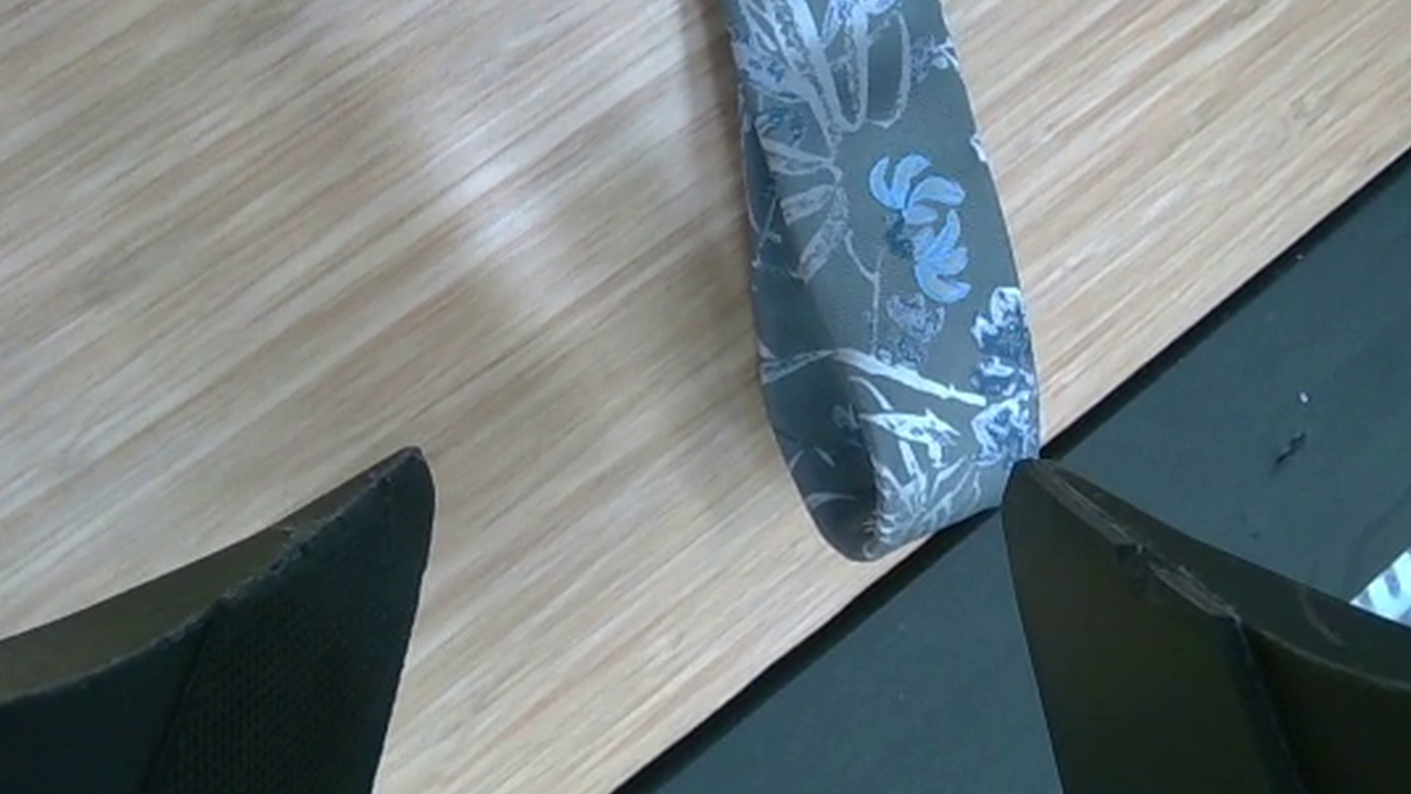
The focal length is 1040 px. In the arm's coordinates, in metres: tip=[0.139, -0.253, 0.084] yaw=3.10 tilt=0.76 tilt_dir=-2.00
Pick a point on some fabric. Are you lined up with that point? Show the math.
Fabric: pixel (895, 354)
Where the gripper would land if lowered straight down: (609, 372)
Offset right in the picture ≈ 0.043 m
Offset up in the picture ≈ 0.009 m
Picture right, in the arm's axes = (cos(yaw), sin(yaw)) = (cos(3.10), sin(3.10)) = (-0.999, 0.042)
Picture up, in the arm's axes = (-sin(yaw), cos(yaw)) = (-0.042, -0.999)
Move = offset right * picture right + offset up * picture up = 0.043 * (-0.999, 0.042) + 0.009 * (-0.042, -0.999) = (-0.043, -0.007) m
Target = tip + move = (0.139, -0.253) + (-0.043, -0.007) = (0.096, -0.260) m
Length of the move = sqrt((-0.043)^2 + (-0.007)^2) = 0.044 m
Lined up (within 0.02 m)? 0.044 >= 0.02, so no
